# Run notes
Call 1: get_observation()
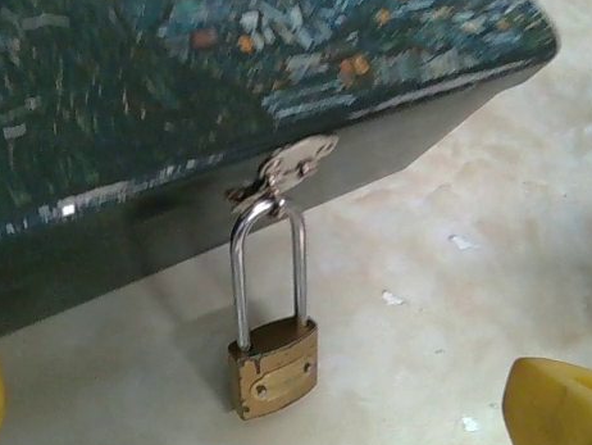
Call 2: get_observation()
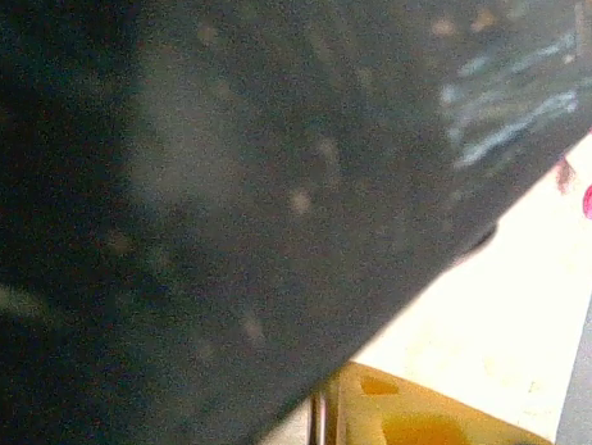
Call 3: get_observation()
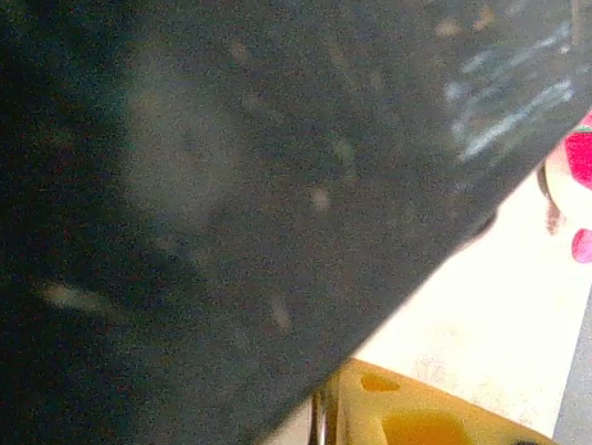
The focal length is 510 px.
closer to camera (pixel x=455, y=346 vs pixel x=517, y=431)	Pixel x=517, y=431
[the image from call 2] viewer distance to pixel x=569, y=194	378 mm
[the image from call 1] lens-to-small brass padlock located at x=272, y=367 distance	156 mm
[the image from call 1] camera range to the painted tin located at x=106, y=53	101 mm
